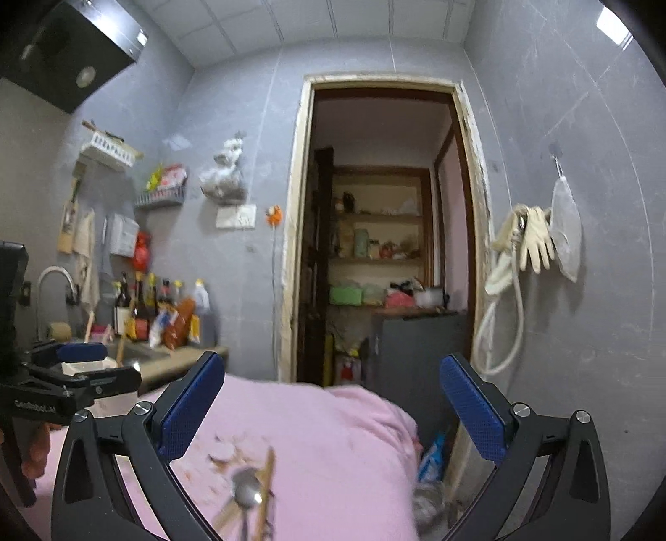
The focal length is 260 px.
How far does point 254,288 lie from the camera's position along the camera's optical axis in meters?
0.916

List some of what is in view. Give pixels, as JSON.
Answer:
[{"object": "round-bowled metal spoon", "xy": [247, 494]}]

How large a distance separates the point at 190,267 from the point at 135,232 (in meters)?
0.324

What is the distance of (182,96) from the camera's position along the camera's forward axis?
1076 millimetres

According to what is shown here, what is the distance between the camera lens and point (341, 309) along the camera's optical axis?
2.197 m

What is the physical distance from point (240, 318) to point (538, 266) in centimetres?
98.7

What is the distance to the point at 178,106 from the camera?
1077 millimetres

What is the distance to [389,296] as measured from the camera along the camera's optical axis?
6.386 ft

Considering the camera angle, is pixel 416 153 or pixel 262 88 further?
pixel 416 153

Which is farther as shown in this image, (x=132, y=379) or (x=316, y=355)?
(x=316, y=355)

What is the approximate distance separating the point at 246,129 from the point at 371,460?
4.027 feet

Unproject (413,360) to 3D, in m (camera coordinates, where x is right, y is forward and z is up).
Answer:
(0.390, 1.157, -0.432)

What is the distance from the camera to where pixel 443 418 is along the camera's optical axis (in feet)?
3.613

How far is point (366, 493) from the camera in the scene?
214 millimetres

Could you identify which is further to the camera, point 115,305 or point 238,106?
point 238,106

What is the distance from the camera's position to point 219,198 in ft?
2.962

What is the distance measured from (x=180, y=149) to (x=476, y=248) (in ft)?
4.664

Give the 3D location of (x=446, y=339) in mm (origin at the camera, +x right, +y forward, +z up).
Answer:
(564, 1160, -336)
